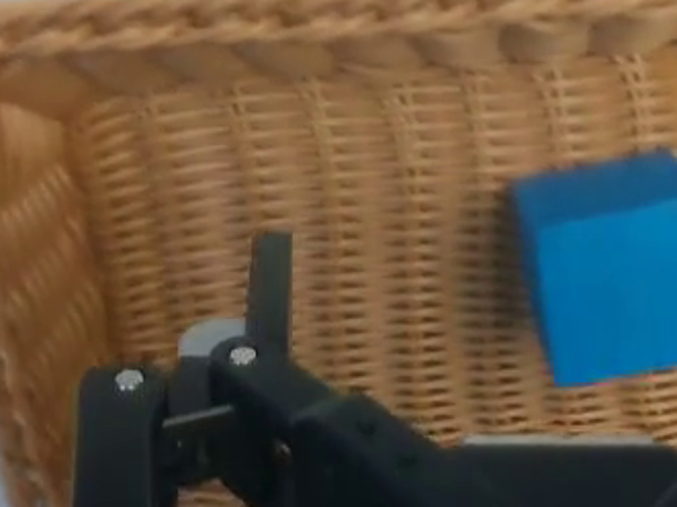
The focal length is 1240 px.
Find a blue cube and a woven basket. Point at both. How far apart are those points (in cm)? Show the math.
Blue cube: at (616, 264), depth ≈ 35.2 cm
Woven basket: at (13, 191), depth ≈ 35.7 cm
Difference across the image ≈ 17.3 cm
Depth difference = 35.7 - 35.2 = 0.5 cm
Distance = √(difference across the image² + depth difference²) = √(17.3² + 0.5²) = 17.3 cm
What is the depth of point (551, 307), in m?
0.358
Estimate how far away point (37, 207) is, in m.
0.369
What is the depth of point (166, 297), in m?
0.405
